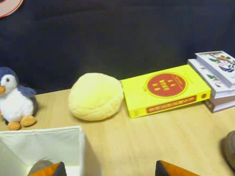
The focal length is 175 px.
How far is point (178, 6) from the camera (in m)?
0.580
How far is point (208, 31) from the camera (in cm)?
65.4
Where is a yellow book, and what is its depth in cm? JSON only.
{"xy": [164, 91], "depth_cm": 52.2}
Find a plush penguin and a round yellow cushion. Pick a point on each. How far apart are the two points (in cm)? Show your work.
Plush penguin: pixel (11, 98), depth ~ 47.9 cm
Round yellow cushion: pixel (95, 97), depth ~ 46.1 cm
Difference across the image ~ 26.7 cm
Depth difference = 47.9 - 46.1 = 1.8 cm
Distance = sqrt(difference across the image**2 + depth difference**2) = sqrt(26.7**2 + 1.8**2) = 26.8 cm
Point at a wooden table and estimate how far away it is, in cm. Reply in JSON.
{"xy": [158, 136], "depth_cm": 44.5}
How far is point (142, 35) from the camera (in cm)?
64.9
